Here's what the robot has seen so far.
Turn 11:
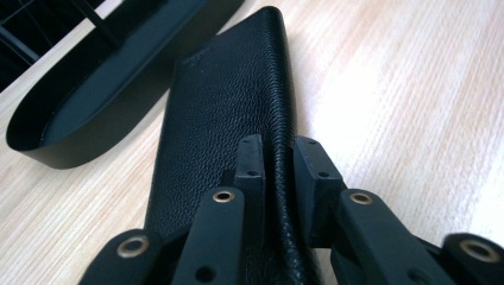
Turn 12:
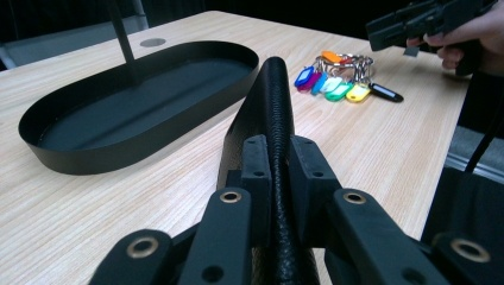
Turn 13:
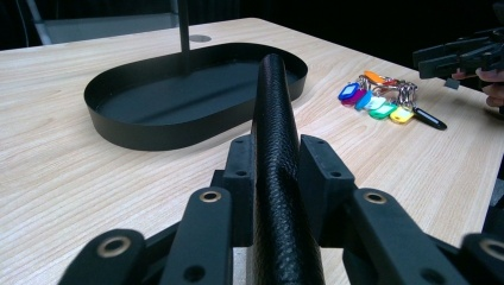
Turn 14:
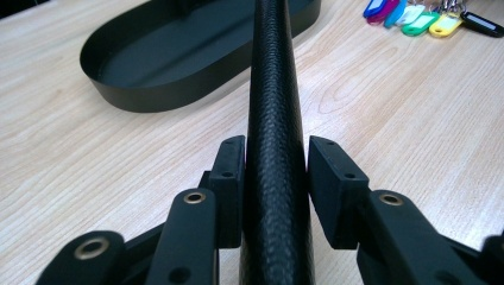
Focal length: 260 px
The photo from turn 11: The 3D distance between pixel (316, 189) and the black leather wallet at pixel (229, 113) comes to 0.09 meters.
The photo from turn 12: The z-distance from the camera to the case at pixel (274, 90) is 0.18 meters.
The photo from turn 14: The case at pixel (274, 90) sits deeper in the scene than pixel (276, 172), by 0.03 meters.
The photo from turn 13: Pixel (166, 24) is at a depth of 1.68 meters.
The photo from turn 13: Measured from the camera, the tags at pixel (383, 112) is 0.34 meters away.
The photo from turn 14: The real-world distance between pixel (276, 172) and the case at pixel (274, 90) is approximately 0.05 meters.
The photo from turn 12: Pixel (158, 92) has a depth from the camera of 0.35 meters.
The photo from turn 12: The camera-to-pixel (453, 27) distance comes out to 0.30 meters.
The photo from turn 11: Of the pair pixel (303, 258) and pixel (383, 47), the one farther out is pixel (383, 47).
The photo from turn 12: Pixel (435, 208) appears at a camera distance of 0.22 meters.
